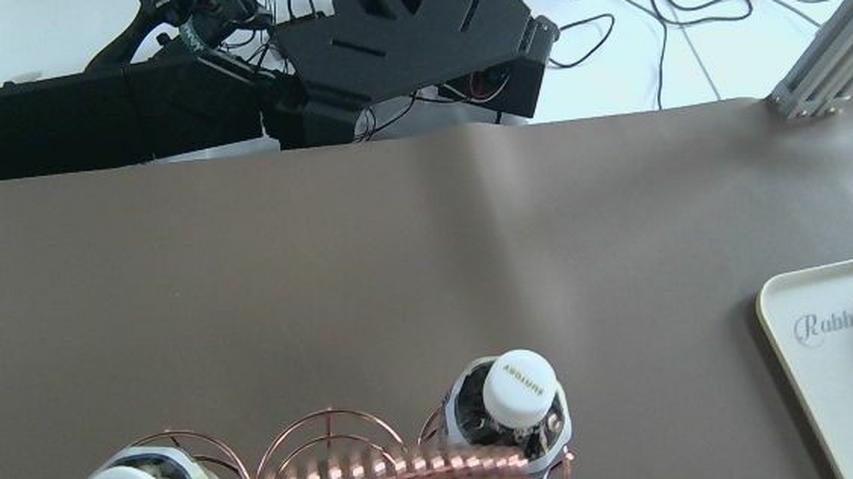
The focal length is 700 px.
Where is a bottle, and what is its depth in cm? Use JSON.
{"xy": [508, 400], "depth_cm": 30.9}
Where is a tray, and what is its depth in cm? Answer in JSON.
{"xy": [828, 317], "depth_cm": 58.5}
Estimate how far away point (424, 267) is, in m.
0.574
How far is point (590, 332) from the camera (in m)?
0.559
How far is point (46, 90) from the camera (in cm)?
58.1
